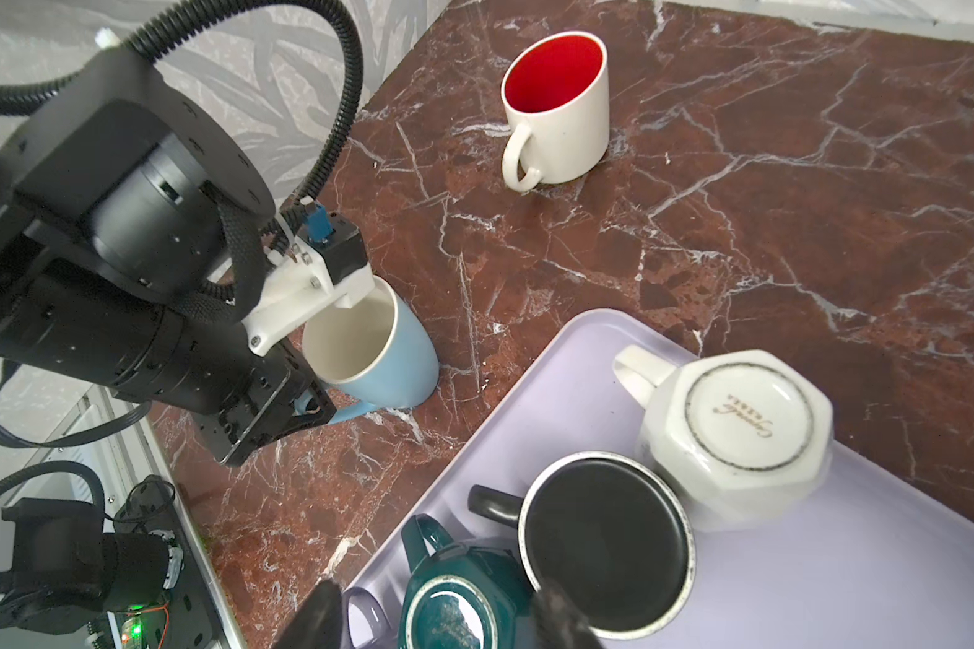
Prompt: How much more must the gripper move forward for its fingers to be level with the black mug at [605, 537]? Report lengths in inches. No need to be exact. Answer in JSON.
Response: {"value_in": 3}

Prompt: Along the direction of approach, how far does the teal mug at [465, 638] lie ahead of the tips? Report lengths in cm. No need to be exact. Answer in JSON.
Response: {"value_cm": 6}

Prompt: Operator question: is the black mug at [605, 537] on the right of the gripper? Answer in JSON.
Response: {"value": true}

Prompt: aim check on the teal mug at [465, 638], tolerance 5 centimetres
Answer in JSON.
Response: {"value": false}

